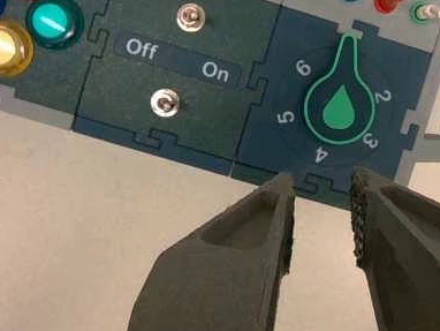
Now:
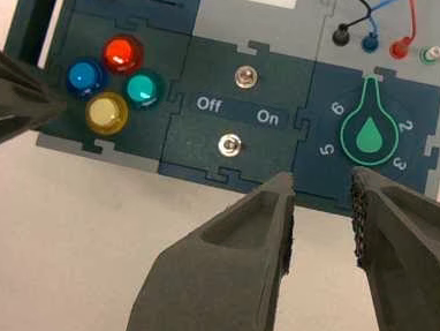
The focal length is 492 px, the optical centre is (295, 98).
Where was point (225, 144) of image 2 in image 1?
[159, 101]
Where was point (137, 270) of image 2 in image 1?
[51, 228]
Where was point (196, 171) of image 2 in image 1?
[121, 131]
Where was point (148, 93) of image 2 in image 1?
[60, 28]
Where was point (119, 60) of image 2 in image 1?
out of view
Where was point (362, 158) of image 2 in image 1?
[328, 135]
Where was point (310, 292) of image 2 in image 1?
hidden
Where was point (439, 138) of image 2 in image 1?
[419, 114]
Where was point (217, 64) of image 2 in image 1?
out of view
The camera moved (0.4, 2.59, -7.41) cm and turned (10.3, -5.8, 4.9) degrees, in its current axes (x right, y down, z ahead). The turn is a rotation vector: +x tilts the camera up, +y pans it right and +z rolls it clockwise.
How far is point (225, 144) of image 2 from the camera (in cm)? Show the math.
In image 1: (159, 101)
Lens distortion: small
Corrected for the turn = (159, 101) rotated by (-10.3, 5.8, -4.9) degrees = (214, 199)
Parallax in y = 199 - 144 = 55 px
Pixels from centre = 199 - 98 = 101 px
Depth = (focal length * move down - pixels from centre * move ahead) / parallax = (492 * 2.59 - 101 * (-7.41)) / 55 = (1274.28 - (-748.41)) / 55 = 2022.69 / 55 = 36.8 cm
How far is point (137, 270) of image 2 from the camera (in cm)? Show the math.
In image 1: (51, 228)
Lens distortion: small
Corrected for the turn = (51, 228) rotated by (-10.3, 5.8, -4.9) degrees = (112, 340)
Parallax in y = 340 - 270 = 70 px
Pixels from centre = 340 - 98 = 242 px
Depth = (focal length * move down - pixels from centre * move ahead) / parallax = (492 * 2.59 - 242 * (-7.41)) / 70 = (1274.28 - (-1793.22)) / 70 = 3067.5 / 70 = 43.8 cm
